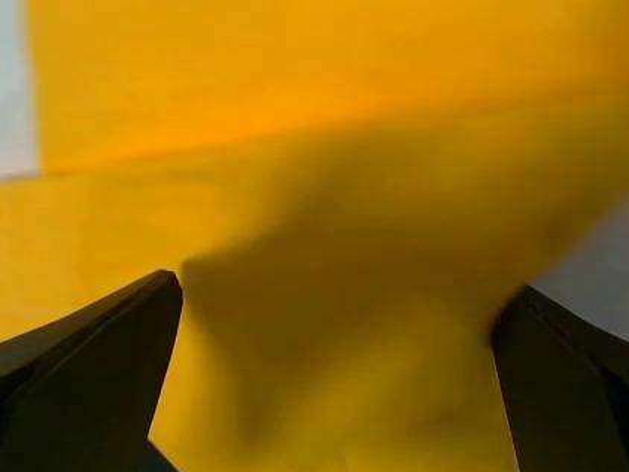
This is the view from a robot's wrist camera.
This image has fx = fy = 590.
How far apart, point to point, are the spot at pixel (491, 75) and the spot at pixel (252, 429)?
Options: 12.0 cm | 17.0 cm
12.0 cm
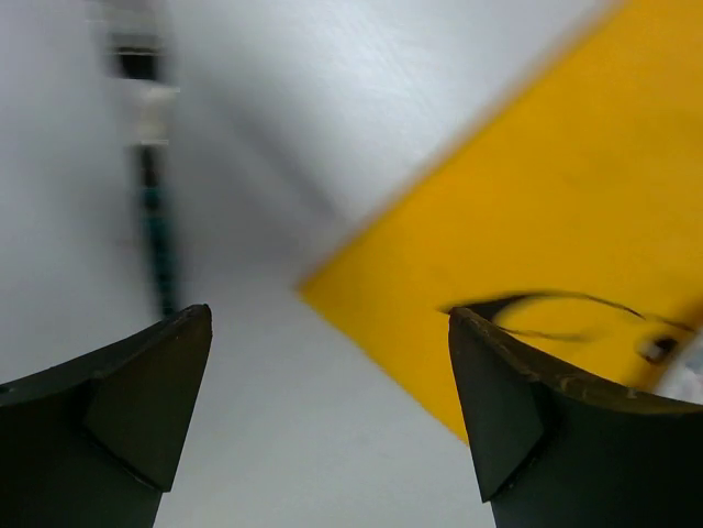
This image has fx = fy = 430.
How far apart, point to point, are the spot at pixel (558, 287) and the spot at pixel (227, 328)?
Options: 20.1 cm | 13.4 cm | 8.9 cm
20.1 cm
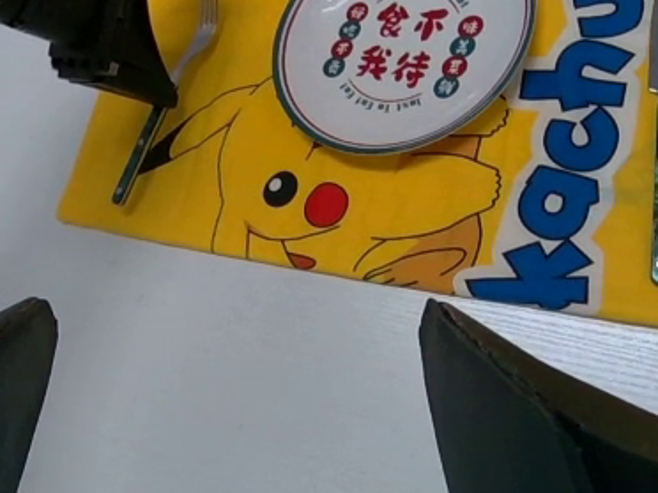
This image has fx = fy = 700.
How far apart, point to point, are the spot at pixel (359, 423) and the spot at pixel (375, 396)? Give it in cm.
2.0 cm
